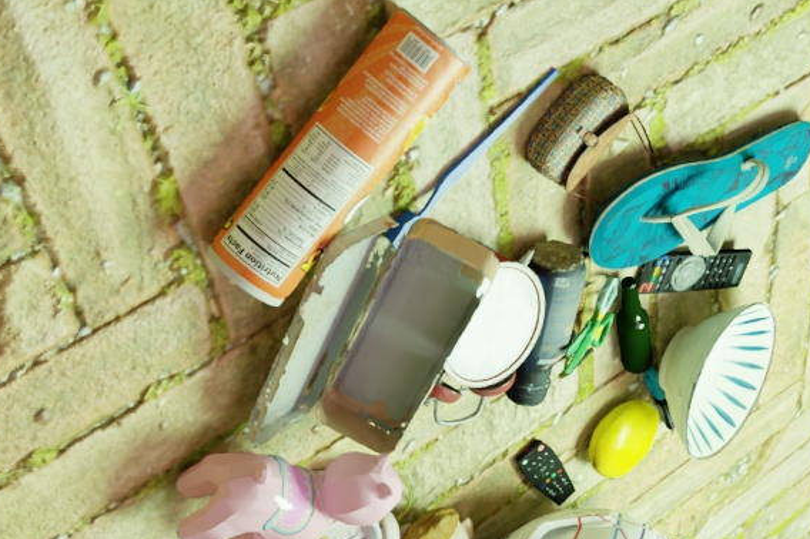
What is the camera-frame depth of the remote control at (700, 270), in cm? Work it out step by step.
Edges: (635, 274), (746, 267)
Physical span across the line of sight ≈ 11.0 cm
Span in pixels = sqrt((746 - 635)^2 + (274 - 267)^2) = 111 px
Focal length ≈ 1310 px
Distance from the camera = focal length * physical span / span in pixels = 1310 * 11.0 / 111 = 129.8 cm
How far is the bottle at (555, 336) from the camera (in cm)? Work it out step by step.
Edges: (560, 241), (536, 406)
Physical span across the line of sight ≈ 14.7 cm
Span in pixels = sqrt((560 - 536)^2 + (406 - 241)^2) = 167 px
Distance from the camera = focal length * physical span / span in pixels = 1310 * 14.7 / 167 = 115.3 cm
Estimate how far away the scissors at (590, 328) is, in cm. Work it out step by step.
Edges: (620, 279), (564, 377)
Physical span across the line of sight ≈ 10.3 cm
Span in pixels = sqrt((620 - 564)^2 + (377 - 279)^2) = 113 px
Distance from the camera = focal length * physical span / span in pixels = 1310 * 10.3 / 113 = 119.4 cm
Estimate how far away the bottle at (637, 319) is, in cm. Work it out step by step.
Edges: (627, 276), (640, 373)
Physical span across the line of sight ≈ 9.5 cm
Span in pixels = sqrt((640 - 627)^2 + (373 - 276)^2) = 98 px
Distance from the camera = focal length * physical span / span in pixels = 1310 * 9.5 / 98 = 127.0 cm
